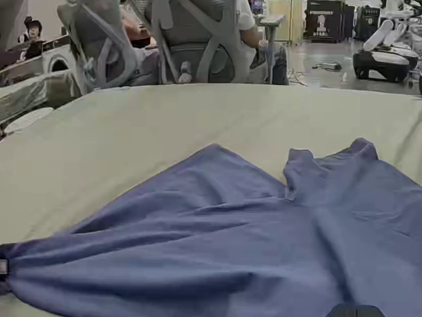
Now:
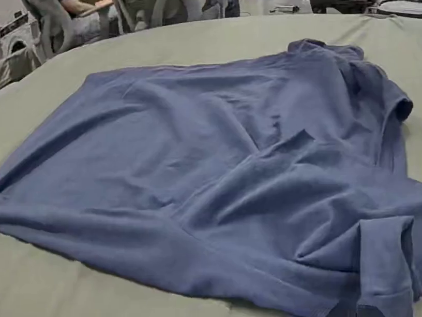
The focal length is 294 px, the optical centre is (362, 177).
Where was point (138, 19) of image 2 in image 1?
[183, 70]
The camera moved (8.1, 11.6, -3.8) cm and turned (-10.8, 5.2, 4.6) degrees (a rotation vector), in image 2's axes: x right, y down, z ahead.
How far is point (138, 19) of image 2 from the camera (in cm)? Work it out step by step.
Match in image 1: (183, 70)
Lens distortion: too large to triangulate
Depth by eye ≈ 89.1 cm
